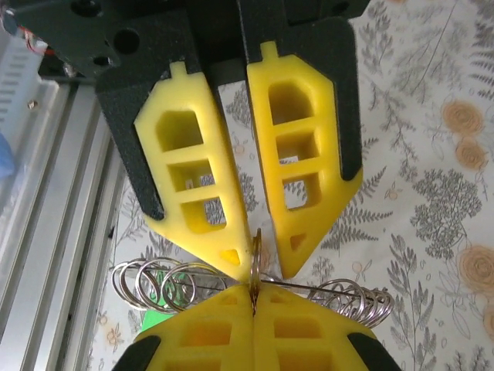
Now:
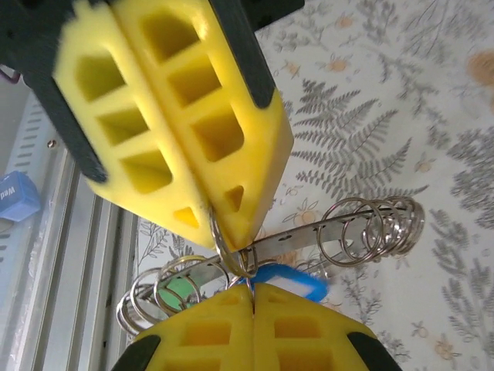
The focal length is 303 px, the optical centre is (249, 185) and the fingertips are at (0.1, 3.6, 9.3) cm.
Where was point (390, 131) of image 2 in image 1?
[370, 157]
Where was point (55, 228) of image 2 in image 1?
[29, 194]
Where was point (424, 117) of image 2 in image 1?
[399, 150]
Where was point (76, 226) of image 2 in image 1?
[52, 194]
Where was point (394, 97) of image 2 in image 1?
[378, 126]
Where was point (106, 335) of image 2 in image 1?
[72, 309]
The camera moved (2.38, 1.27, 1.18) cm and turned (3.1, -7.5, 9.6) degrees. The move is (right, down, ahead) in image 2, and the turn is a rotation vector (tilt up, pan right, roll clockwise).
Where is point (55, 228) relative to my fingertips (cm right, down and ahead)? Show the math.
In image 1: (29, 194)
Lens distortion: small
Corrected for the turn = (29, 194) rotated by (-3.1, 7.5, -9.6) degrees = (89, 240)
Disparity in x = 89 − 55 = 34 px
Pixels from centre = 89 − 249 = -160 px
Depth = (focal length × move right − pixels from centre × move ahead) / disparity = (303 × 2.38 − (-160) × 1.18) / 34 = (721.14 − (-188.8)) / 34 = 909.94 / 34 = 26.8 cm
Right of the camera ≈ -17.4 cm
Down from the camera ≈ 3.9 cm
Offset = (right, down, depth) − fingertips = (-17.4, 3.9, 26.8) − (0.1, 3.6, 9.3) = (-17.5, 0.3, 17.5) cm
Is that point where the fingertips would close? no
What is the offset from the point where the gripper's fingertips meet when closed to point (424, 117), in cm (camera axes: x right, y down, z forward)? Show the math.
In image 1: (399, 150)
Lens distortion: small
Corrected for the turn = (399, 150) rotated by (-3.1, 7.5, -9.6) degrees = (443, 135)
Disparity in x = 443 − 424 = 19 px
Pixels from centre = 443 − 249 = 194 px
Depth = (focal length × move right − pixels from centre × move ahead) / disparity = (303 × 2.38 − 194 × 1.18) / 19 = (721.14 − 228.92) / 19 = 492.22 / 19 = 25.9 cm
Right of the camera ≈ 15.2 cm
Down from the camera ≈ -5.8 cm
Offset = (right, down, depth) − fingertips = (15.2, -5.8, 25.9) − (0.1, 3.6, 9.3) = (15.1, -9.4, 16.6) cm
Is that point where the fingertips would close? no
